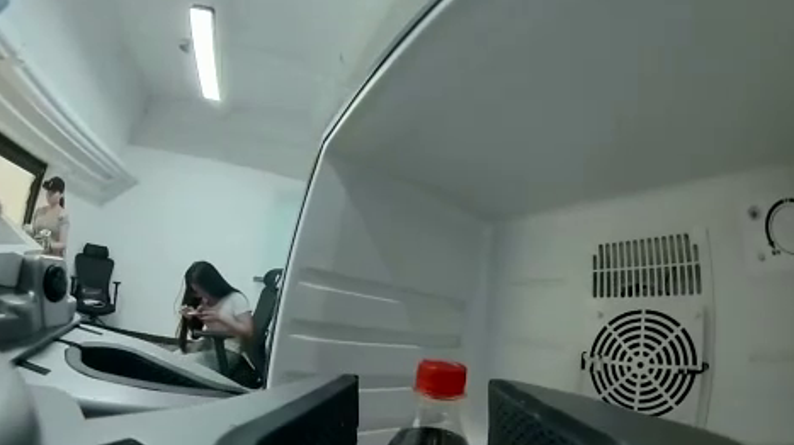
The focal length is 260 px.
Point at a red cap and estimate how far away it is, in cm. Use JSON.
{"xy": [441, 379], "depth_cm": 13.5}
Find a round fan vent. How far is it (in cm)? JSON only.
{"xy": [645, 364], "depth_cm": 15.2}
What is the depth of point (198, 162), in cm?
269.3
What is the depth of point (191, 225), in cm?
262.0
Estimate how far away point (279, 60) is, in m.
2.208
